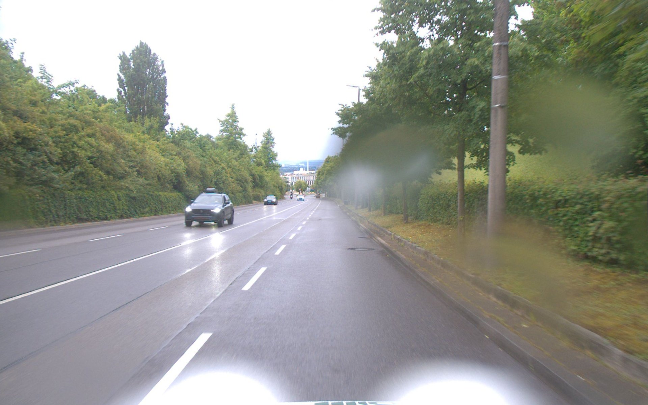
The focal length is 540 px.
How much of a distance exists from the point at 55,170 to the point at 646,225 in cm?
2433

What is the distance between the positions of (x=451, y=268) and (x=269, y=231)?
16173 millimetres

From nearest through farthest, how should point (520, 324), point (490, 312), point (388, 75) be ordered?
point (520, 324)
point (490, 312)
point (388, 75)

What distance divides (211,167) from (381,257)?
49935mm

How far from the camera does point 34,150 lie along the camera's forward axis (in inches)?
938

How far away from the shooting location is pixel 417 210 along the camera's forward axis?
2384cm

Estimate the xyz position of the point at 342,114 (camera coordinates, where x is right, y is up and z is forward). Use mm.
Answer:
(556, 3414, 23024)

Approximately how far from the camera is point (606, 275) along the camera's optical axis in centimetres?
723

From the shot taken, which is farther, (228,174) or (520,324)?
(228,174)

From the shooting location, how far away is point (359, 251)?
1622cm

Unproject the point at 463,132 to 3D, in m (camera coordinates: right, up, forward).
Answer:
(2.94, 1.40, 11.92)

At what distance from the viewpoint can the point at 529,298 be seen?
6712mm

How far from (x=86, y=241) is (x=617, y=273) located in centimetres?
1624

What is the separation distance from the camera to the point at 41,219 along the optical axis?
22.2 metres

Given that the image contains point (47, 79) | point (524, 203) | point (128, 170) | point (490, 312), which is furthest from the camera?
point (128, 170)

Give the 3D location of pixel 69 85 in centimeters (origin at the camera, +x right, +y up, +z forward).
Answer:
(-1353, 566, 2836)

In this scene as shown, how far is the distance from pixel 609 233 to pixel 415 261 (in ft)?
17.9

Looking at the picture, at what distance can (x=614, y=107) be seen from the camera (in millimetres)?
11238

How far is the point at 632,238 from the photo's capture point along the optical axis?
7.42 m

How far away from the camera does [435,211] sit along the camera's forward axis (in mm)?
20244

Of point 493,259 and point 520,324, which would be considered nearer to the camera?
point 520,324

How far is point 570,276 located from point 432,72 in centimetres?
563

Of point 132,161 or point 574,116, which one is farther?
point 132,161
